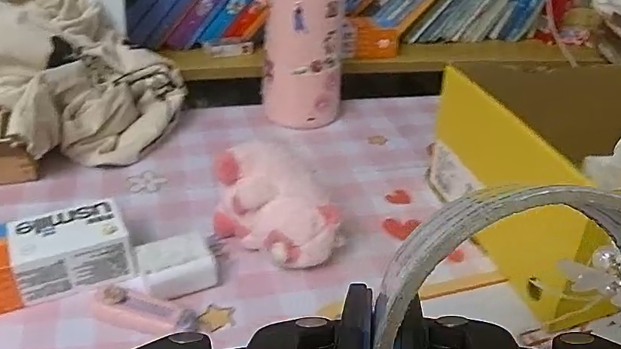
(1) If each half of the frame held a separate inventory, which half's inventory, right or left, would be missing the yellow cardboard box @ 509,127?
Solution: left
(2) If the robot kept only the left half of the image, would the part of the yellow cardboard box @ 509,127 still be visible?
Solution: no
